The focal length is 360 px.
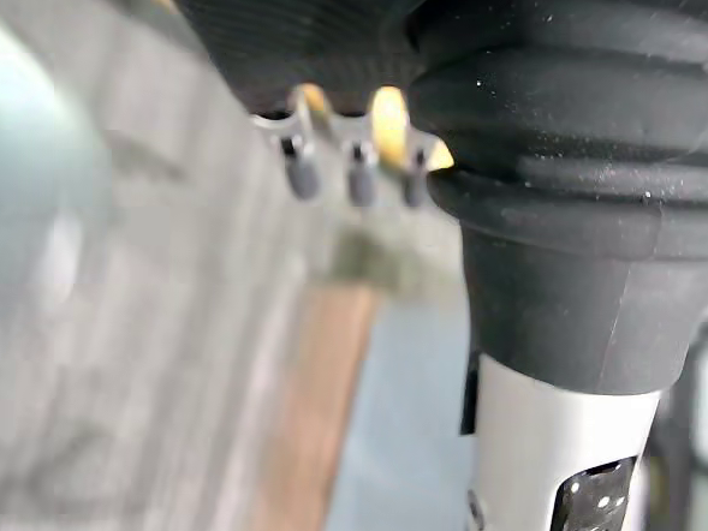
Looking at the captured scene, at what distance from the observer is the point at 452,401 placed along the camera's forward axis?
16.35 inches

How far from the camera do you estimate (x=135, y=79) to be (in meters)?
0.56

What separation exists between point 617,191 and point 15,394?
0.66m

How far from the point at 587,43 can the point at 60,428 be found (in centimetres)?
68.1

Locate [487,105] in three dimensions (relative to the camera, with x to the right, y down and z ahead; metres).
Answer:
(0.020, -0.024, 0.054)

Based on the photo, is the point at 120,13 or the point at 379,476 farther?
the point at 120,13

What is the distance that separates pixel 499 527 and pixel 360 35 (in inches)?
4.44

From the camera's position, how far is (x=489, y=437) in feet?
0.25

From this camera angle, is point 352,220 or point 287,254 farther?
point 352,220

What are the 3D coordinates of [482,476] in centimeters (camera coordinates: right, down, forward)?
(3.0, 4.8, 8.1)

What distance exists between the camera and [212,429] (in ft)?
2.12

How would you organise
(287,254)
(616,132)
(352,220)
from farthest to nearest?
(352,220) → (287,254) → (616,132)

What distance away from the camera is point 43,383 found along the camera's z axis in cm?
50.1

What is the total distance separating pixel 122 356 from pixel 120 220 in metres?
0.20

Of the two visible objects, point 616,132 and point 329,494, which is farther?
point 329,494

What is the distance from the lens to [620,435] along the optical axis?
6.4 centimetres

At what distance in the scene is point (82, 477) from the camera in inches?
20.85

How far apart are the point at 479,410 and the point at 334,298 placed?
1.865 feet

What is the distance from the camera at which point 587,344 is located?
59 millimetres

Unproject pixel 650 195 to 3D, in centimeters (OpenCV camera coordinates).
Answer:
(4.5, -1.1, 5.3)

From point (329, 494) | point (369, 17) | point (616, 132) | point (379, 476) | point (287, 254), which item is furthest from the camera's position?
point (287, 254)

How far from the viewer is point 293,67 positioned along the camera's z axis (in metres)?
0.10

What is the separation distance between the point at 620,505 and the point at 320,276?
0.71m
